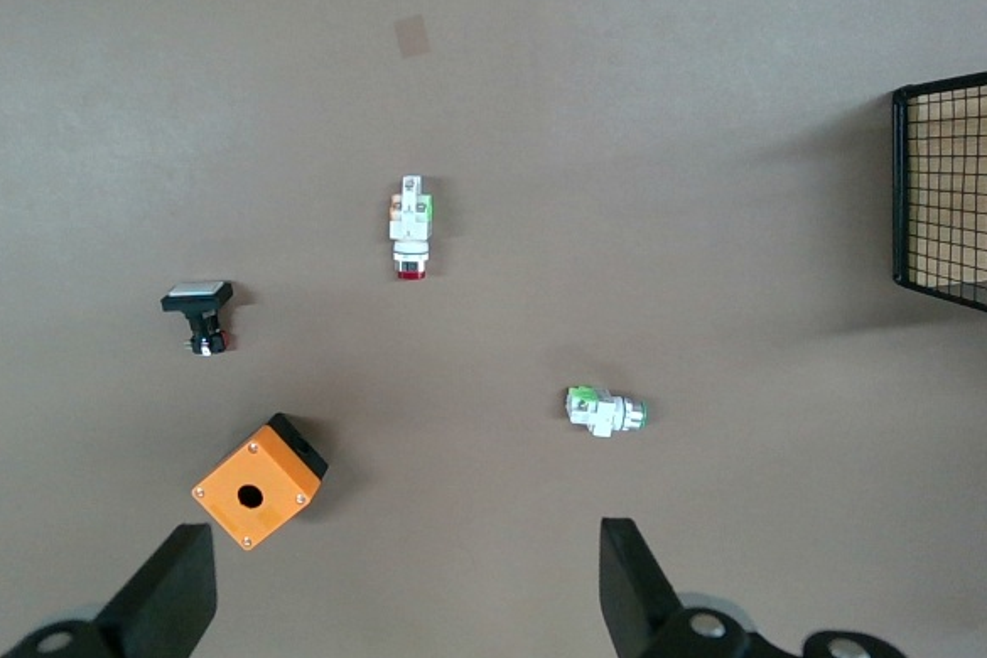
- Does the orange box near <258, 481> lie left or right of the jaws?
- Left
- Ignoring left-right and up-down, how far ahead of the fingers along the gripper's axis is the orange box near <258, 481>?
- 14.4 inches
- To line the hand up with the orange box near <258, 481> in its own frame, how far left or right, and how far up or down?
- 5.9 inches left, then 5.1 inches down
